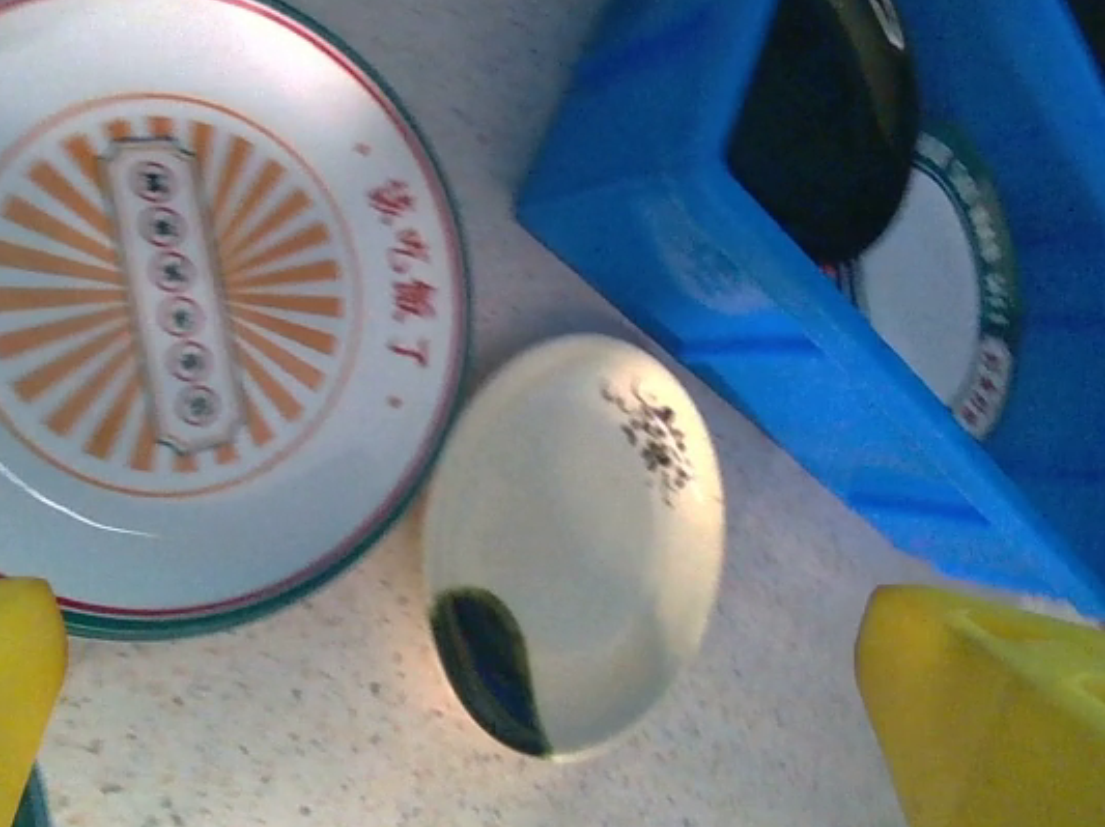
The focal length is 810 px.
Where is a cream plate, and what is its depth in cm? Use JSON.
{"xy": [581, 531], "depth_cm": 31.3}
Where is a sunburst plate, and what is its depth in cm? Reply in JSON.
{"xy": [125, 289], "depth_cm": 21.7}
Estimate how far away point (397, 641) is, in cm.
26.6
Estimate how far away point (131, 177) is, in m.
0.219
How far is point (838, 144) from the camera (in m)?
0.360
